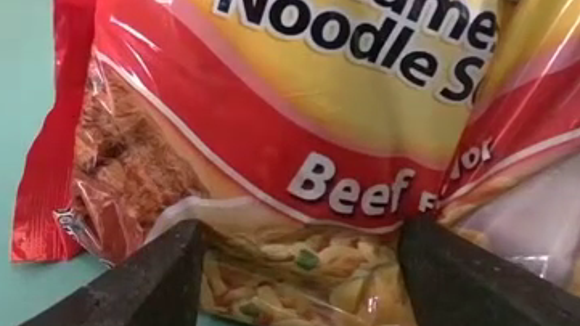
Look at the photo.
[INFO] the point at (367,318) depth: 11 centimeters
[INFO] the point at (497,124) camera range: 10 centimeters
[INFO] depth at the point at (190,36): 9 centimeters
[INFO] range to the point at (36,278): 12 centimeters
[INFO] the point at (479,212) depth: 10 centimeters
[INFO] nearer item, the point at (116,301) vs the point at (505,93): The point at (116,301)
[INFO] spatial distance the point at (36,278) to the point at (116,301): 7 centimeters
